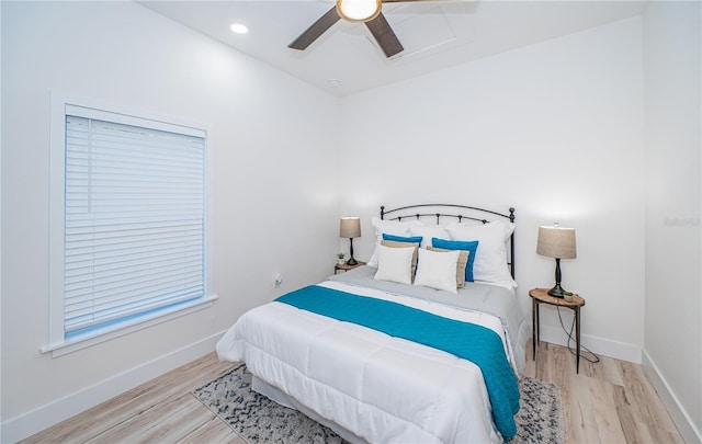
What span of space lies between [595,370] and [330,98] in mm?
4133

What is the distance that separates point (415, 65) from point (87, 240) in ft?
11.1

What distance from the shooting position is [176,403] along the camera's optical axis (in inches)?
81.6

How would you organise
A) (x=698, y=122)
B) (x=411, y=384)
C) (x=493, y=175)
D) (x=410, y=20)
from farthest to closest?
(x=493, y=175), (x=410, y=20), (x=698, y=122), (x=411, y=384)

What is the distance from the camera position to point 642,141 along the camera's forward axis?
2.41 metres

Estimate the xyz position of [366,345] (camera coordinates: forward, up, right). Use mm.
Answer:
(1596, -684, 88)

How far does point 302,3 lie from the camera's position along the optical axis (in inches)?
88.4

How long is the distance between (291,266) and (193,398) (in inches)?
65.5

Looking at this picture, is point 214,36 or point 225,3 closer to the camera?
point 225,3

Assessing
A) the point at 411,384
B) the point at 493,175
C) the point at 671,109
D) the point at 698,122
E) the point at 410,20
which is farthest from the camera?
the point at 493,175

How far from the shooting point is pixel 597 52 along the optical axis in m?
2.54

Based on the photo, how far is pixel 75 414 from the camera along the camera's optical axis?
6.45 ft

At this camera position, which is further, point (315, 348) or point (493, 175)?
point (493, 175)

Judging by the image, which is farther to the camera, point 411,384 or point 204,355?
point 204,355

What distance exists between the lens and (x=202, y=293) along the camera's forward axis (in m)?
2.72

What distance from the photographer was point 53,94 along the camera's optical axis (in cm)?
184

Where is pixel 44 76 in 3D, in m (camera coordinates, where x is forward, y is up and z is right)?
(1.82, 0.92, -1.93)

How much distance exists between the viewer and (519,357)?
7.10ft

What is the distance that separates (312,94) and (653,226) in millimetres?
3647

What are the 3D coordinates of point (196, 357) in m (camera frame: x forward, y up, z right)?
(2.66, -1.25, -1.42)

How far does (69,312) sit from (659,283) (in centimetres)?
421

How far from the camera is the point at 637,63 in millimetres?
2398

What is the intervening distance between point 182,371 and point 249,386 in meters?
0.69
